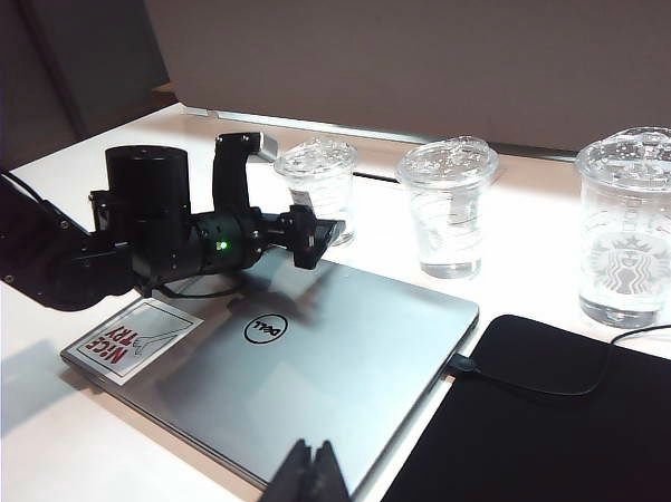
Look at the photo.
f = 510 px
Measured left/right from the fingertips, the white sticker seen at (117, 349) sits 22.2 centimetres left.
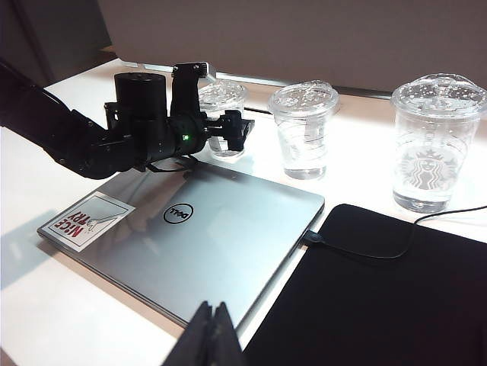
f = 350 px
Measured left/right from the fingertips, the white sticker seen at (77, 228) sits 22.4 centimetres left.
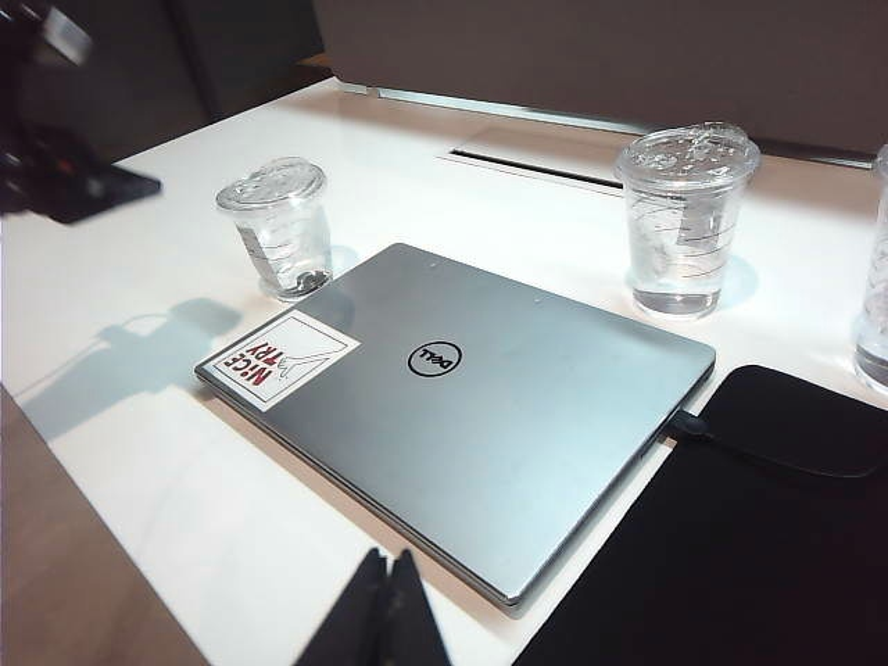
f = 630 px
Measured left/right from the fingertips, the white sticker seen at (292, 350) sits 12.5 centimetres left.
